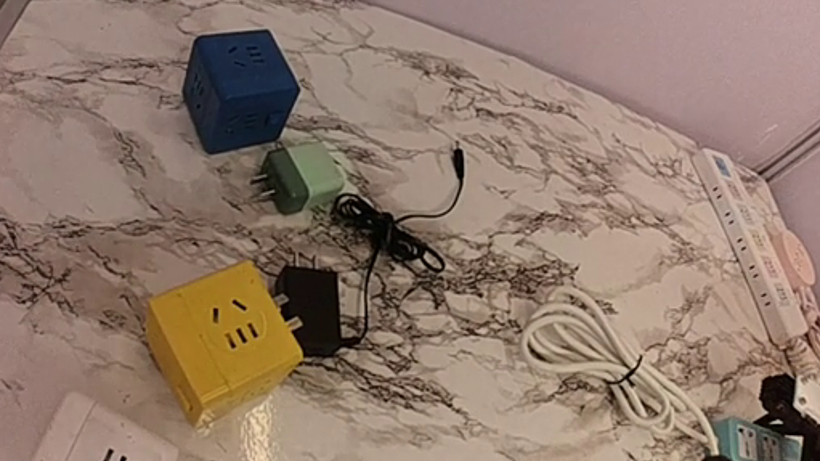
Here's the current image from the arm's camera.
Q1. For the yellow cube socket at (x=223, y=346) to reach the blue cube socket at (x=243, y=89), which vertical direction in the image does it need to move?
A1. up

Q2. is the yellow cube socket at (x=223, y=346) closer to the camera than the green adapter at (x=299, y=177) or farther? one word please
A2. closer

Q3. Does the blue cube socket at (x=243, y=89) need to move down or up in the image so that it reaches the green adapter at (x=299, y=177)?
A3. down

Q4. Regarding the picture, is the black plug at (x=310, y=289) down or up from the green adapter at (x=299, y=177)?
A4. down

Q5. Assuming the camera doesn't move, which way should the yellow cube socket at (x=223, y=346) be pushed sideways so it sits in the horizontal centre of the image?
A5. right

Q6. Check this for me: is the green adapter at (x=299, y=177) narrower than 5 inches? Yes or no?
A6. yes

